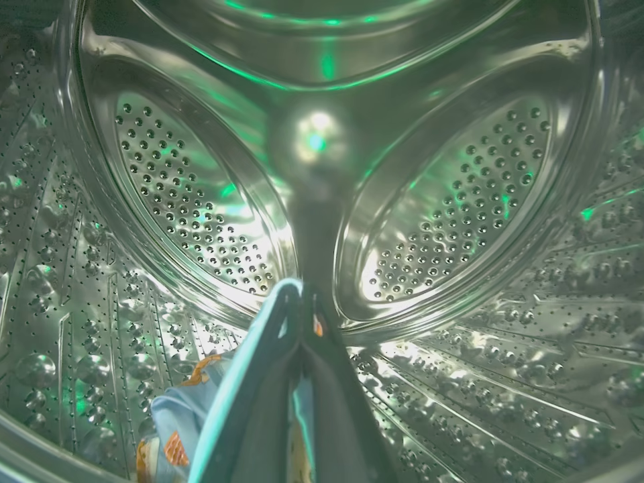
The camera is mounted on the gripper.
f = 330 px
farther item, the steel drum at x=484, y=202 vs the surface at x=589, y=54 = steel drum at x=484, y=202
